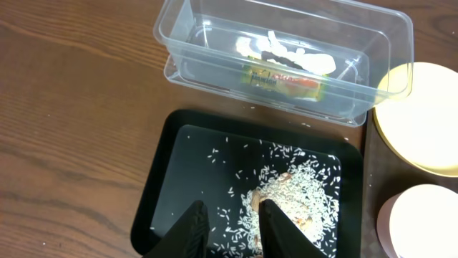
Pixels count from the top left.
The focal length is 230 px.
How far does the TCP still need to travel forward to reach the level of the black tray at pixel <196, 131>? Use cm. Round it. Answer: 24
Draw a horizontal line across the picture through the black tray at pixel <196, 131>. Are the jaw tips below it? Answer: yes
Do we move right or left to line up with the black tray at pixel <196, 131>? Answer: left
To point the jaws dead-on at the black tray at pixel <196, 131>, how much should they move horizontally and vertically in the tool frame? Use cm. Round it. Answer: left: 5, then down: 8
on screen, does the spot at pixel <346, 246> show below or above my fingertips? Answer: below
